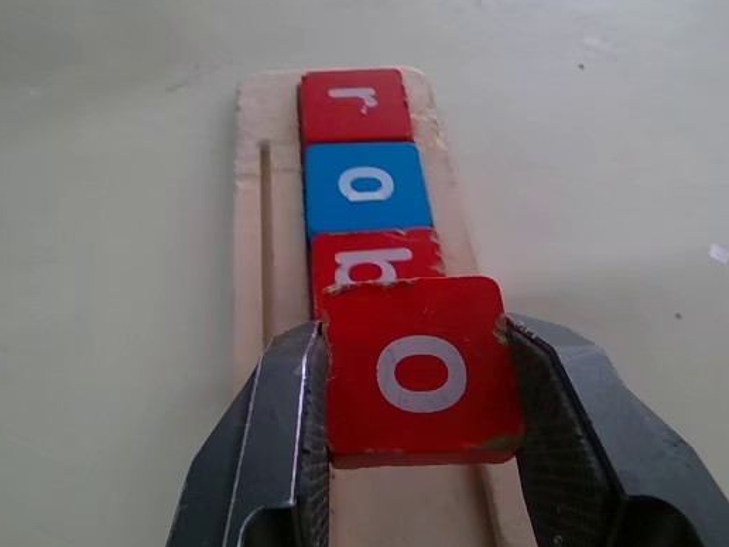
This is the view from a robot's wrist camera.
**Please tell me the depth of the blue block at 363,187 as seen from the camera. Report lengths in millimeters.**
148 millimeters

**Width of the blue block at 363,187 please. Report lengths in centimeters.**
3.2 centimeters

